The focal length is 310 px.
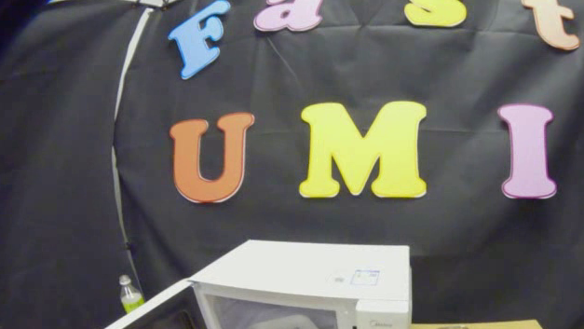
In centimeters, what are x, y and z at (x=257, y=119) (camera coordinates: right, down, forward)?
(-11.2, -15.8, 92.8)

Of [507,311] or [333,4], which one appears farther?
[333,4]

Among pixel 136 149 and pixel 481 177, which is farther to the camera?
pixel 136 149

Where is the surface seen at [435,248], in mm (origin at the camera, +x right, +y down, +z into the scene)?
(405, 267, 752)

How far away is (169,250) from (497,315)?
1111 millimetres

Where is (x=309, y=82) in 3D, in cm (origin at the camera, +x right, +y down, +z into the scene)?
(3.9, -28.6, 90.0)

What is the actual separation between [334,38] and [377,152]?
44.3 cm

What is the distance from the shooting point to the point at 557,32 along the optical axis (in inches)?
25.49

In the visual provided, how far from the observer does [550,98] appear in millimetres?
653

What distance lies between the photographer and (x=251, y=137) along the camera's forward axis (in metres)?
0.93

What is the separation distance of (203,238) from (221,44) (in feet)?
2.39

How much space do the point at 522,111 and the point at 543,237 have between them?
449 millimetres

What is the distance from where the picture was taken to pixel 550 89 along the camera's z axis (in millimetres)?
654

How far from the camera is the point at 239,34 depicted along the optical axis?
0.96 m

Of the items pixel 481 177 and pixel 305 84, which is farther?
pixel 305 84

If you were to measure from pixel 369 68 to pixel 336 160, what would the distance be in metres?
0.33

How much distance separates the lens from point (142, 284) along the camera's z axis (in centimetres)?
98.3

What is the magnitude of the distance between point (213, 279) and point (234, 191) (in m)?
0.43

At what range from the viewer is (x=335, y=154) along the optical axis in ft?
2.85

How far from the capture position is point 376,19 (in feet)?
2.80

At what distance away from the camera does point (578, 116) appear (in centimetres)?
61.1
